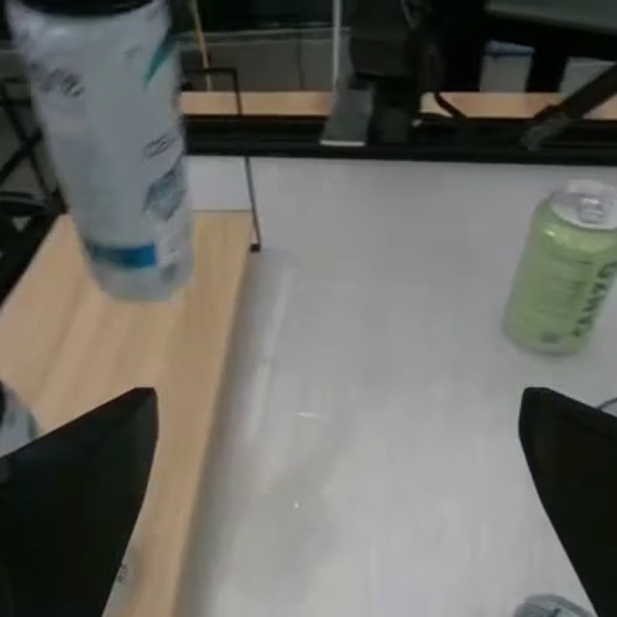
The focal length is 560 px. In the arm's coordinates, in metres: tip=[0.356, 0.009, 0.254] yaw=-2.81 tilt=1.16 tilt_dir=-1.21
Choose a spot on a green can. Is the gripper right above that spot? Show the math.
Green can: at (583, 220)
Spot straight below the gripper: below the image
Error right in the image ≈ 0.177 m
Error up in the image ≈ 0.235 m
Image right, in the arm's axes = (cos(yaw), sin(yaw)) = (cos(-2.81), sin(-2.81)) = (-0.946, -0.326)
Image up, in the arm's axes = (-sin(yaw), cos(yaw)) = (0.326, -0.946)
Move = error right × image right + error up × image up = 0.177 × (-0.946, -0.326) + 0.235 × (0.326, -0.946) = (-0.091, -0.280) m
Goal = tip + move = (0.356, 0.009) + (-0.091, -0.280) = (0.265, -0.271) m
Length of the move = √((-0.091)² + (-0.280)²) = 0.294 m
Lined up (within 0.02 m)? 0.294 ≥ 0.02, so no
